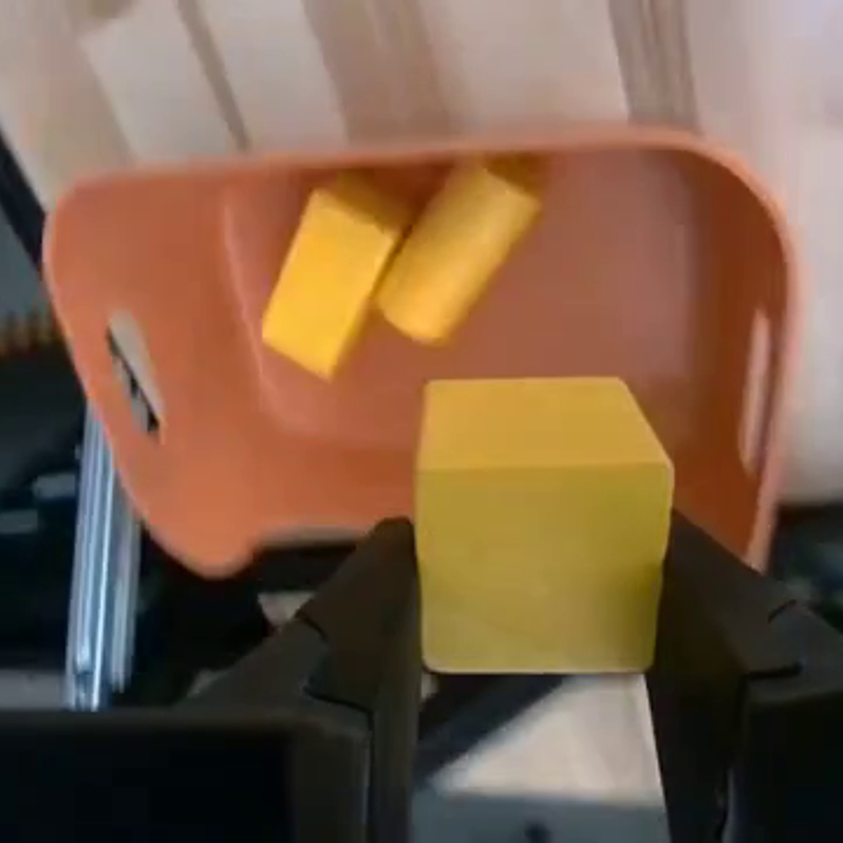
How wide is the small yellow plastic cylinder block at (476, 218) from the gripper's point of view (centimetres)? ~2.9 cm
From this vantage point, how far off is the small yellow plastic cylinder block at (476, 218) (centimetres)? ~23.3 cm
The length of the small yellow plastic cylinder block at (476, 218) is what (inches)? ~2.5 in
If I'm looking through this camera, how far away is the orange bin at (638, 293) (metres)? ~0.254 m
